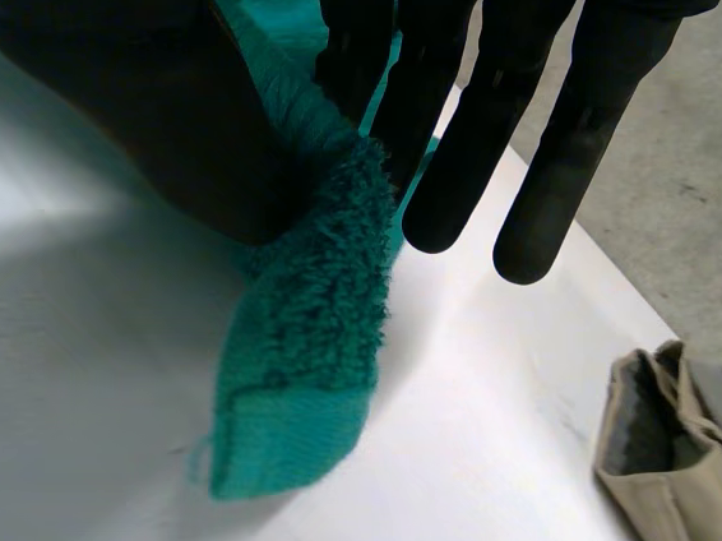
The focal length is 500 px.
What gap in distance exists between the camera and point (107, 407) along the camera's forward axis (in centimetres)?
10.8

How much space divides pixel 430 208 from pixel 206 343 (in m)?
0.069

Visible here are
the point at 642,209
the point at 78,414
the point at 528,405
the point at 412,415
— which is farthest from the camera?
the point at 642,209

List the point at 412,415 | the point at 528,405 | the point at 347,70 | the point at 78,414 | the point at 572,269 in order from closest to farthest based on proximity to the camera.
the point at 78,414 < the point at 347,70 < the point at 412,415 < the point at 528,405 < the point at 572,269

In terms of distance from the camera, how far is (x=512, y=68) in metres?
0.119

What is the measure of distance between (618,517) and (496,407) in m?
0.074

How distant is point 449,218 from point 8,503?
0.110 meters

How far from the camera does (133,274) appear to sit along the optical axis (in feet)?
0.435

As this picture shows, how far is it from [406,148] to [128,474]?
10.2 cm

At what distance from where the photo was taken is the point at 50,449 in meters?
0.096

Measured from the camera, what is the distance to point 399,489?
0.148 metres

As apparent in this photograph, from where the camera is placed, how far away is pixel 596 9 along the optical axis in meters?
0.099

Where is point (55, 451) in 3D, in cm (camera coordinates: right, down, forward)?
(-5.9, 3.5, 9.7)

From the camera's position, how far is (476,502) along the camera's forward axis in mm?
166

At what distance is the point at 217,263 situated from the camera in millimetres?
153

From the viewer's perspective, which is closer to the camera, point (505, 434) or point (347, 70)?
point (347, 70)

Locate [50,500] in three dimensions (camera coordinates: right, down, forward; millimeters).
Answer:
(-57, 42, 92)

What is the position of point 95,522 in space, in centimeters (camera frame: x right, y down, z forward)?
(-5.0, 4.7, 9.4)

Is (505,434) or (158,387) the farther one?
(505,434)

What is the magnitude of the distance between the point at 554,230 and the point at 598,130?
25mm

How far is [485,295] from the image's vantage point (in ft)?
0.906

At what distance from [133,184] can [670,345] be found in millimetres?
328

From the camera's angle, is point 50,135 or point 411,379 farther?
point 411,379
